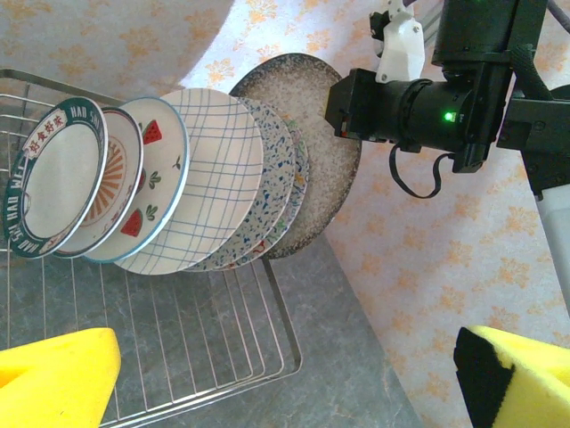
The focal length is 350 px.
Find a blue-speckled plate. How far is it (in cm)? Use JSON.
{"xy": [272, 191], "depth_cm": 43.8}
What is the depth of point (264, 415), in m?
0.481
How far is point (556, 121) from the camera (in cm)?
22.3
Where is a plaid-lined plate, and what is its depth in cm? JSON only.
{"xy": [215, 174], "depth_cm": 42.8}
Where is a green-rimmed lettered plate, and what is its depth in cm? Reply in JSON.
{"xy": [49, 183], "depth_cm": 39.4}
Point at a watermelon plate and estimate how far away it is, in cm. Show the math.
Pixel: (153, 191)
Opposite edges: (122, 267), (165, 101)
Apparent span = sqrt((165 - 122)^2 + (267 - 101)^2) = 171 px
Actual span ≈ 20.7 cm
Distance from the camera = focal length * actual span / apparent span = 350 * 20.7 / 171 = 42.4 cm
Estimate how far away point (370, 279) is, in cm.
81.9
